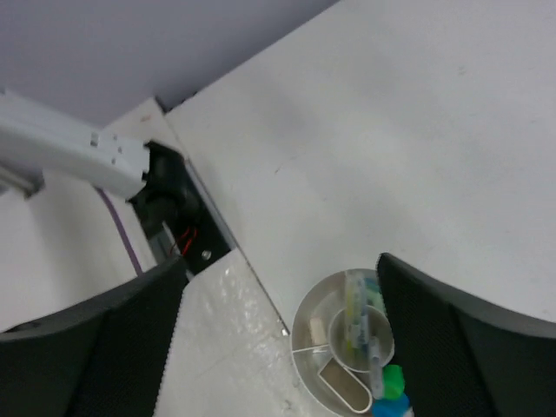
The camera sees the dish at pixel x=301, y=321 at a depth of 0.391 m.
Along the camera's viewing axis, the surface at x=359, y=321 is 0.336 m out.
Seen from the camera, the surface at x=131, y=400 lies at a depth of 0.099 m.
The photo places the surface at x=78, y=247 at a depth of 0.589 m.
The distance from the camera to the surface at x=120, y=155 is 0.397 m.
The surface at x=268, y=370 sits 0.436 m from the camera.
